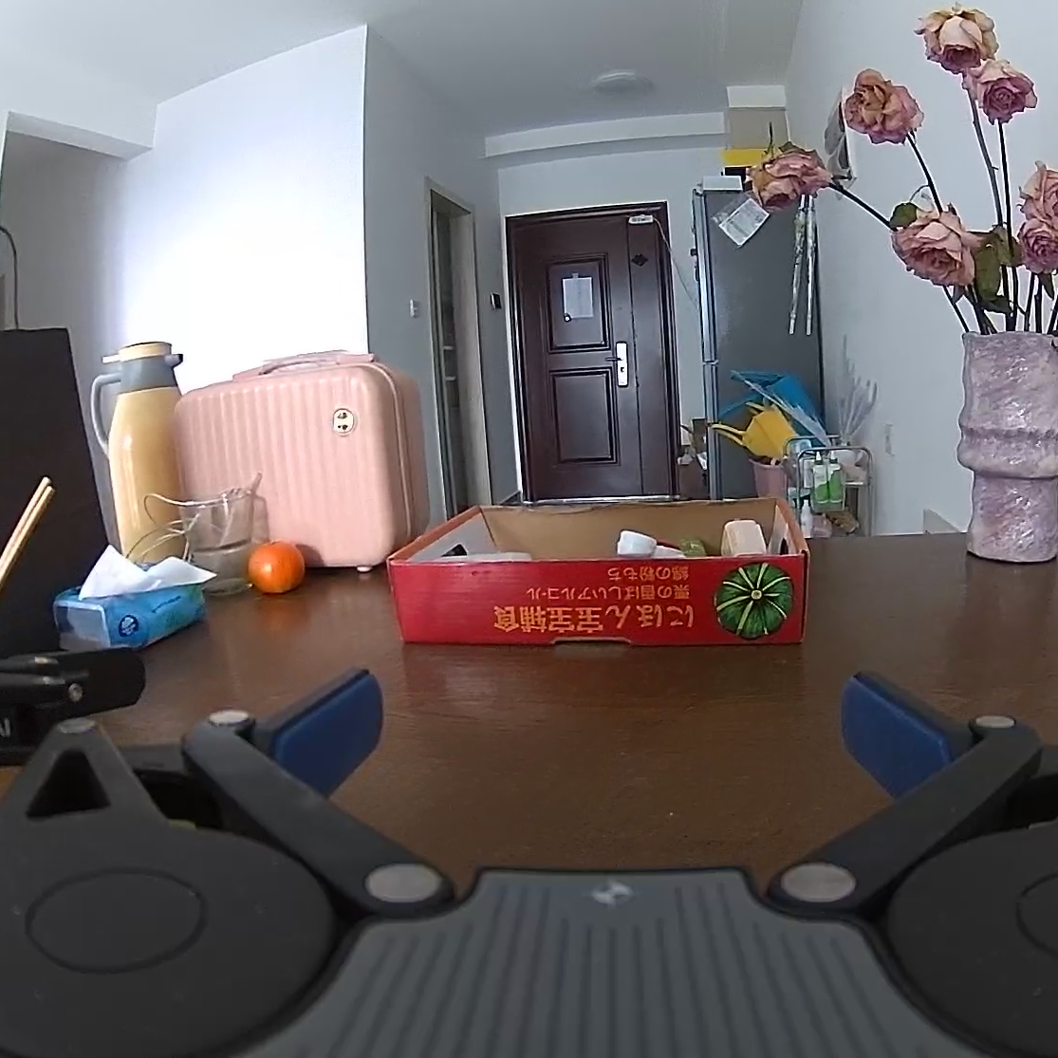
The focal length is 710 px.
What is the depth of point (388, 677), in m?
0.49
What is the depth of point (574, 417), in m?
5.09
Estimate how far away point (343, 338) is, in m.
2.91
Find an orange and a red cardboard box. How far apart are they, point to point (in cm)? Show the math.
Orange: pixel (277, 567), depth ≈ 69.9 cm
Red cardboard box: pixel (577, 588), depth ≈ 52.7 cm
Offset across the image ≈ 33.5 cm
Depth offset = 69.9 − 52.7 = 17.2 cm
Total distance = √(offset across the image² + depth offset²) = √(33.5² + 17.2²) = 37.7 cm
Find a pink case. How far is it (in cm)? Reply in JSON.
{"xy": [324, 426], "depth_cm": 73.9}
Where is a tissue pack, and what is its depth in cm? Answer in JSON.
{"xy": [135, 619], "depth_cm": 52.9}
